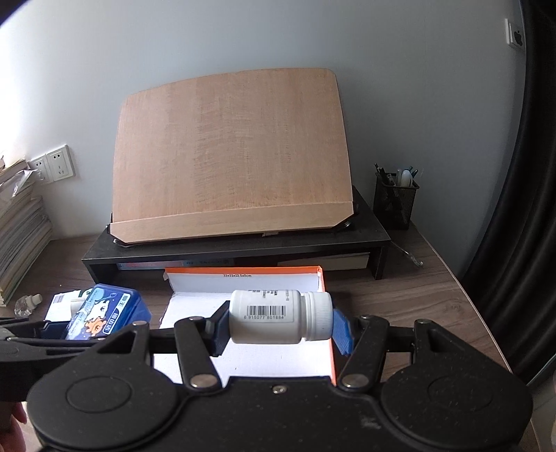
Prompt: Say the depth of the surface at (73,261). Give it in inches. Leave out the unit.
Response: 18.1

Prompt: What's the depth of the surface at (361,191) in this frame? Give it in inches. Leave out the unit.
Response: 21.1

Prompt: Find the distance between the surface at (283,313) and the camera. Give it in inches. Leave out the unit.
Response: 4.8

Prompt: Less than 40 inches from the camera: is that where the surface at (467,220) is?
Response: Yep

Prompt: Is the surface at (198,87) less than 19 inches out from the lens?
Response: Yep

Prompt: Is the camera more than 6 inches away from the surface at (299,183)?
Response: Yep

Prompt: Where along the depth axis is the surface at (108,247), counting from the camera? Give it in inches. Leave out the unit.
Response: 14.4

